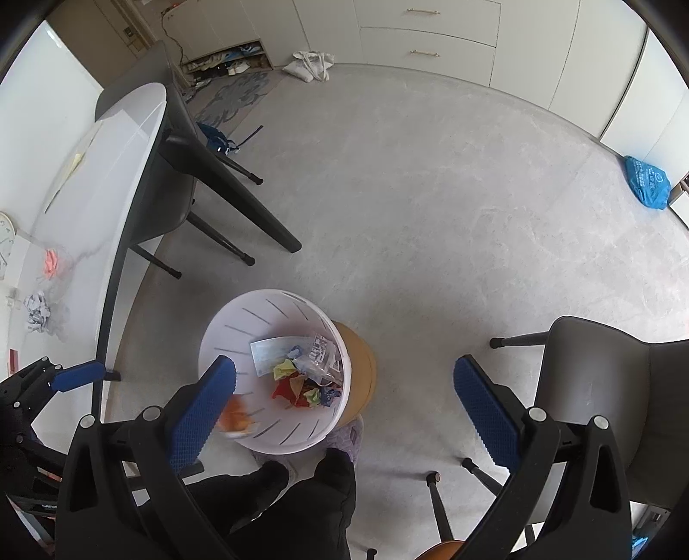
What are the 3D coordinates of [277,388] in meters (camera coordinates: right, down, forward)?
(-0.135, 0.214, 0.504)

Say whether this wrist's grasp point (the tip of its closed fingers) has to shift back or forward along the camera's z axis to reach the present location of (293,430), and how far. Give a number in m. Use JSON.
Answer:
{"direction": "forward", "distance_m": 0.281}

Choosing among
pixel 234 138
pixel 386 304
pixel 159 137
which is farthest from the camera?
pixel 234 138

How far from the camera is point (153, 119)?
0.917ft

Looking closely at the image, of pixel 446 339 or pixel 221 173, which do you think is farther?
pixel 446 339

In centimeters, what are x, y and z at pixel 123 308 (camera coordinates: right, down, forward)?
(-120.7, 13.5, 108.1)

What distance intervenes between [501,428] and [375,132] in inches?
52.32

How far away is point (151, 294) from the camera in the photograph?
1.123 meters

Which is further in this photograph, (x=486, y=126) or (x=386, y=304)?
(x=486, y=126)

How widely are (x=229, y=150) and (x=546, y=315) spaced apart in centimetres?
174.3

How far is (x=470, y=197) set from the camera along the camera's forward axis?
0.950 m

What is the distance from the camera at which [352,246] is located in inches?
38.63

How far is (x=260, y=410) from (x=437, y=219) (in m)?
0.868

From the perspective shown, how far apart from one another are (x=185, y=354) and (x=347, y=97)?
62.50 inches

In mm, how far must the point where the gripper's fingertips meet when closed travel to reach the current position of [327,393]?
433

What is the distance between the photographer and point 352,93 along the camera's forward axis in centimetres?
127.1

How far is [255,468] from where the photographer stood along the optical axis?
0.799m

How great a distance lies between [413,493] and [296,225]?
1121 mm

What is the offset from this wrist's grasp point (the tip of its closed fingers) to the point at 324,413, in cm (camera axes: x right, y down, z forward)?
(-3.6, 20.7, 32.7)

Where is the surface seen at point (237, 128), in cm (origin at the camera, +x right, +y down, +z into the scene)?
(-66.6, -97.9, 137.3)

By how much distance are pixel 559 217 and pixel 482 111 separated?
2.321 feet

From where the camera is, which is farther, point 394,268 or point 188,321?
point 188,321

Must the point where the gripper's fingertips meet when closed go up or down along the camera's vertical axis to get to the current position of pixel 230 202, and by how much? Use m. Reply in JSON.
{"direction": "up", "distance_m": 0.254}

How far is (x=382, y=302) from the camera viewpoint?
90.0 cm

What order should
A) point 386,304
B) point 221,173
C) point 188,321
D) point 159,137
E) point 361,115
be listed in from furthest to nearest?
point 361,115, point 188,321, point 386,304, point 221,173, point 159,137

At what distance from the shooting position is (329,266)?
0.975m

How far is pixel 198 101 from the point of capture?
66.50 inches
